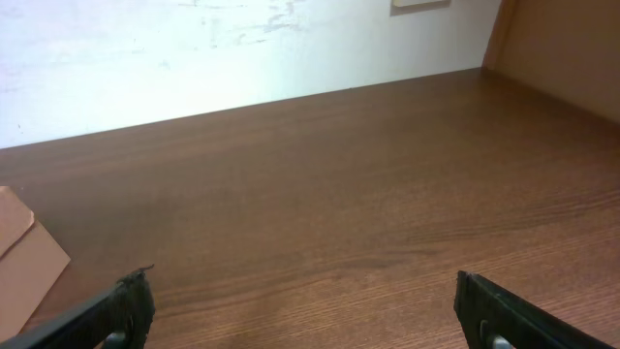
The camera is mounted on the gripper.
Input: The box @ x=24, y=262 is how far from the camera? Answer in a sentence.
Output: The box @ x=24, y=262 is at a depth of 27.2 centimetres.
Input: How far does the box @ x=24, y=262 sit to either side of the jaws? Answer in a sentence.
Output: Relative to the jaws, the side-to-side position of the box @ x=24, y=262 is 24.8 centimetres to the left.
